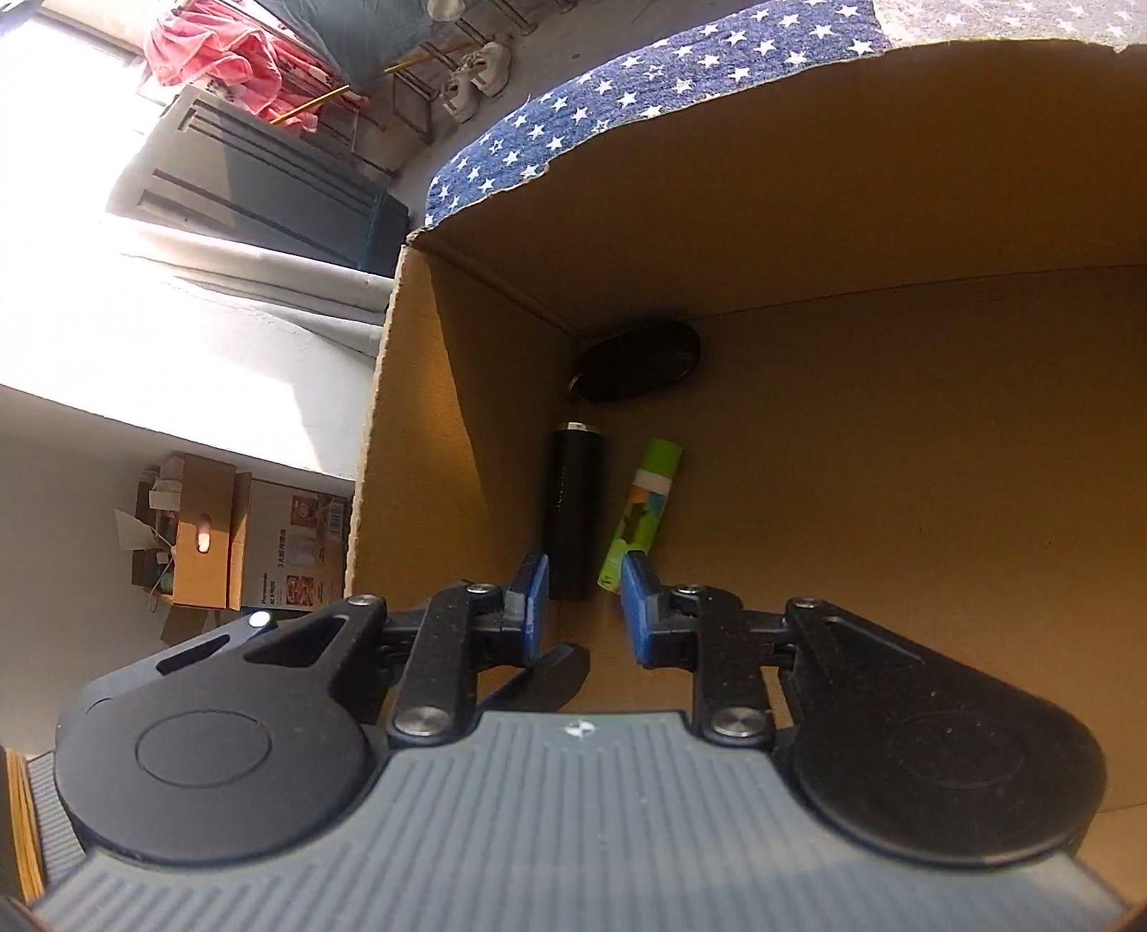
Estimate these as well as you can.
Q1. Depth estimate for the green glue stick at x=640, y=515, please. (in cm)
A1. It's 23.1 centimetres away.

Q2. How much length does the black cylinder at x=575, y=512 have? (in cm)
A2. Around 8.2 centimetres, longest side.

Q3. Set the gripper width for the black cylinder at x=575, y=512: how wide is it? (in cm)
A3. That'd be about 2.8 centimetres.

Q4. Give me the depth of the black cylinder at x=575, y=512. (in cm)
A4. The black cylinder at x=575, y=512 sits about 24.1 centimetres away.

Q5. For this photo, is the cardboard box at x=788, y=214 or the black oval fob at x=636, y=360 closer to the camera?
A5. The cardboard box.

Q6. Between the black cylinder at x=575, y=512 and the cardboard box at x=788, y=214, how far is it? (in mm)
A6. Around 153 millimetres.

